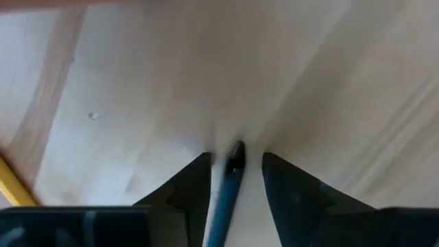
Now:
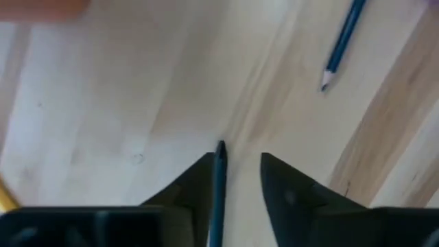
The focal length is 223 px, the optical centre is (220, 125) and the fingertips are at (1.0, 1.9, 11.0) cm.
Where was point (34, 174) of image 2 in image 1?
[79, 198]
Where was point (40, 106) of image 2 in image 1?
[92, 116]
